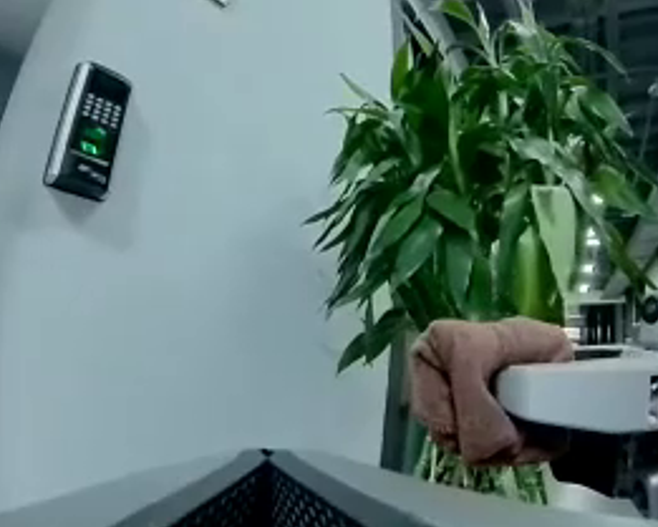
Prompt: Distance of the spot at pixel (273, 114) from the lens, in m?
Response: Around 0.780 meters

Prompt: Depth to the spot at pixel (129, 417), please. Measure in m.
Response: Around 0.470 meters

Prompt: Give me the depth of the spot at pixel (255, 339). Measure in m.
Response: Around 0.696 meters

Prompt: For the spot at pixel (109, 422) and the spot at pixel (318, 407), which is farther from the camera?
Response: The spot at pixel (318, 407)

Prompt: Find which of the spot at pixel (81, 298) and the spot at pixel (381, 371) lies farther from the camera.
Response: The spot at pixel (381, 371)

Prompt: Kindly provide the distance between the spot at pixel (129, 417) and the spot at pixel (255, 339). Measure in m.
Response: Around 0.279 meters

